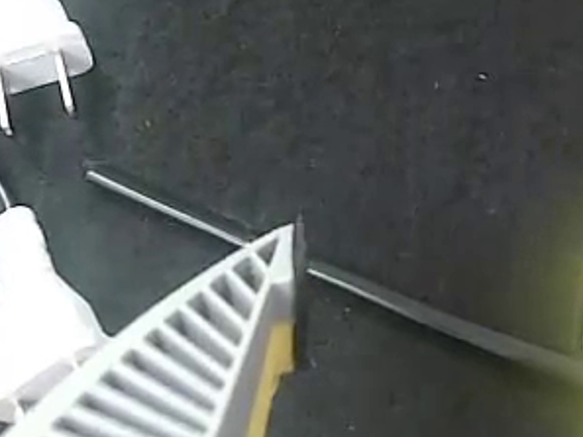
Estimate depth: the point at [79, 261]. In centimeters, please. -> About 18.4 centimeters from the camera.
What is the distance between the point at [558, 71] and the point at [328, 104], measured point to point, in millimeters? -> Somewhere around 52 millimeters.
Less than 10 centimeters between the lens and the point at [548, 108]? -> no
